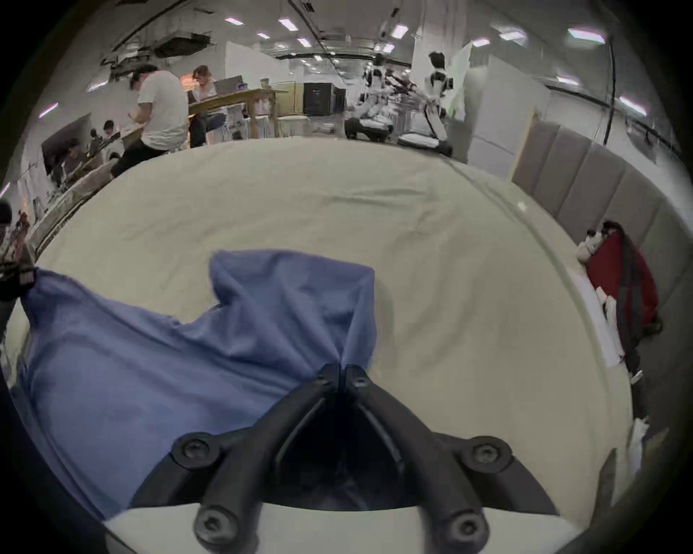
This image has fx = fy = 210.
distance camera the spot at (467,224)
That's 288 mm.
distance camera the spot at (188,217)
That's 239 mm.
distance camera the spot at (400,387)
That's 126 mm.
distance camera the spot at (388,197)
That's 314 mm.
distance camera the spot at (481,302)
That's 183 mm.
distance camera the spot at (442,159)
That's 623 mm.
